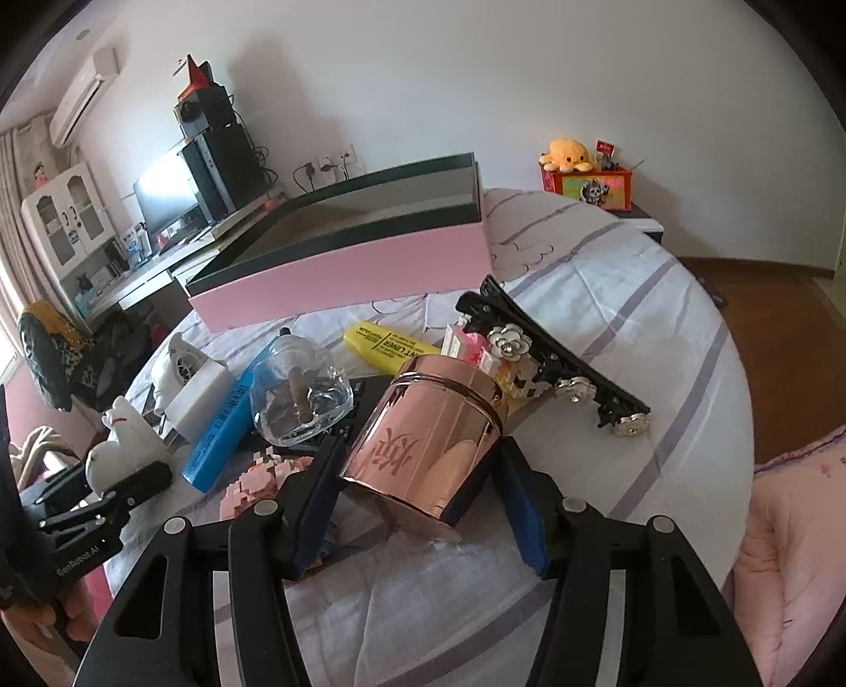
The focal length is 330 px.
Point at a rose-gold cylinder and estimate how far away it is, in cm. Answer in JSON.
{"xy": [421, 449], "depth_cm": 9.0}
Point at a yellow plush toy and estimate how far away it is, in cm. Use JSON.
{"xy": [568, 156], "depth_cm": 86.4}
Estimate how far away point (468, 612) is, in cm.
8.1
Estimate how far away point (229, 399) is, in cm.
15.9
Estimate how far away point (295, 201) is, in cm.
40.8
